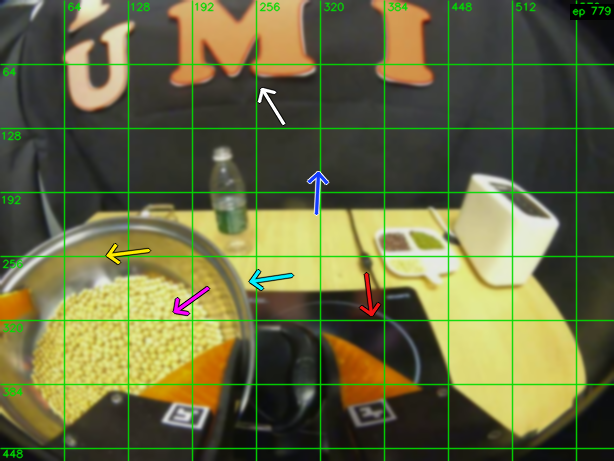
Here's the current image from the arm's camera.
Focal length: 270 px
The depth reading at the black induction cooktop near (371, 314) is 32.8cm.
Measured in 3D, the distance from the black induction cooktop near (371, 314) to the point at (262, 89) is 60.9cm.
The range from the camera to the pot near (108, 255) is 23.4cm.
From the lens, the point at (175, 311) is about 21.4cm away.
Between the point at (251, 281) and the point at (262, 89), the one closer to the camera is the point at (251, 281).
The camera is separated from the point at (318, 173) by 70.4cm.
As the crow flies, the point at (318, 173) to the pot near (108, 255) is 57.5cm.
